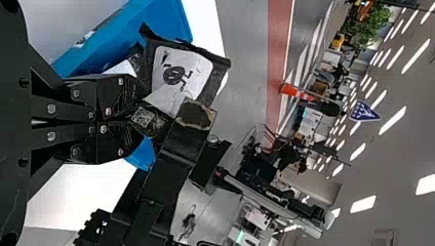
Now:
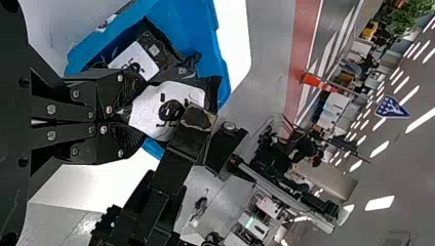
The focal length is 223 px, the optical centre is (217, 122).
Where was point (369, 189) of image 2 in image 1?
[353, 191]
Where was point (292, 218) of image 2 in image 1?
[282, 229]
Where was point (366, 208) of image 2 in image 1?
[351, 210]
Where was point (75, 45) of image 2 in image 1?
[53, 61]
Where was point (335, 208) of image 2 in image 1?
[322, 212]
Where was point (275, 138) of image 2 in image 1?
[259, 149]
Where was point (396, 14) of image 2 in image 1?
[359, 26]
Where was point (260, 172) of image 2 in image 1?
[245, 183]
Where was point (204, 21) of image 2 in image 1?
[179, 35]
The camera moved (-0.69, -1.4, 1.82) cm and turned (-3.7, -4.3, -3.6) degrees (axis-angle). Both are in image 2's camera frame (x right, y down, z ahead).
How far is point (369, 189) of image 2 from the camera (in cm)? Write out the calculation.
Same point in image 1: (353, 191)
Lens distortion: small
With the camera's turn undone = (353, 191) rotated by (3.7, 4.3, 3.6) degrees = (370, 188)
Disparity in x = 370 - 369 = 1 px, too small to triangulate
Depth ≈ 497.7 cm
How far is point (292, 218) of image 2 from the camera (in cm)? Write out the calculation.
Same point in image 1: (282, 229)
Lens distortion: small
With the camera's turn undone = (282, 229) rotated by (3.7, 4.3, 3.6) degrees = (292, 218)
Disparity in x = 292 - 292 = 0 px, too small to triangulate
Depth ≈ 660.8 cm
